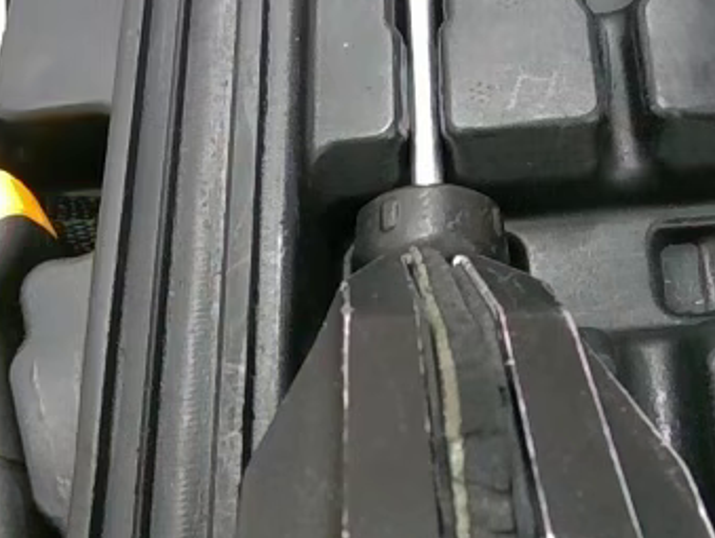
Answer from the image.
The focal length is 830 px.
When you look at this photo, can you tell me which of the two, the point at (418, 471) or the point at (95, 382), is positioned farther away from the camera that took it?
point at (95, 382)
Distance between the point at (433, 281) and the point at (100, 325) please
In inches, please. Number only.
2
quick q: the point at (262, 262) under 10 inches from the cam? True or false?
True.
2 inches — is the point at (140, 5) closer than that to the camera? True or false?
False.
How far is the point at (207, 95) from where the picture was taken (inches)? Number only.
5
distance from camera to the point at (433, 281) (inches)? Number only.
3
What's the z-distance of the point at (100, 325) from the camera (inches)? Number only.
4
